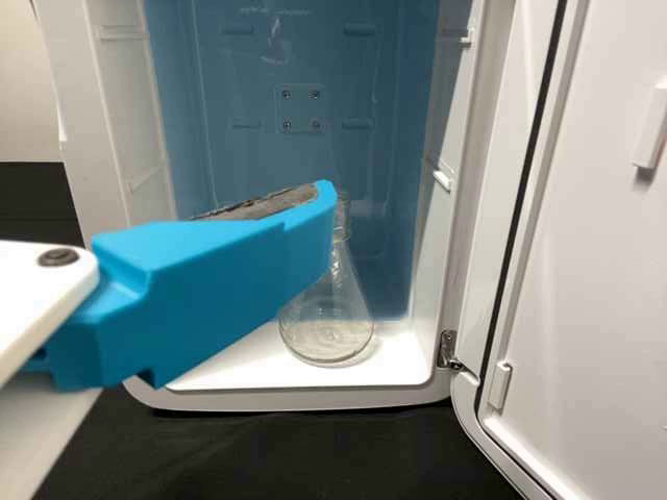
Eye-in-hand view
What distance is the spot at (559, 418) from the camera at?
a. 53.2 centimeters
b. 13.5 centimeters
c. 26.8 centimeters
c
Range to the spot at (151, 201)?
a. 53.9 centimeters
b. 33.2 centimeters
b
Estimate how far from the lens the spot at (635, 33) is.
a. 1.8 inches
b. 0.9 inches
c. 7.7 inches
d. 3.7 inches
c
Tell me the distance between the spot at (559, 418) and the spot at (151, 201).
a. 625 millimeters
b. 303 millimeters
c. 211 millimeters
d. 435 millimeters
b
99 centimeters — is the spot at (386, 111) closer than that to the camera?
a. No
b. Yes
b
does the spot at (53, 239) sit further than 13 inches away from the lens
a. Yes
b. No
a
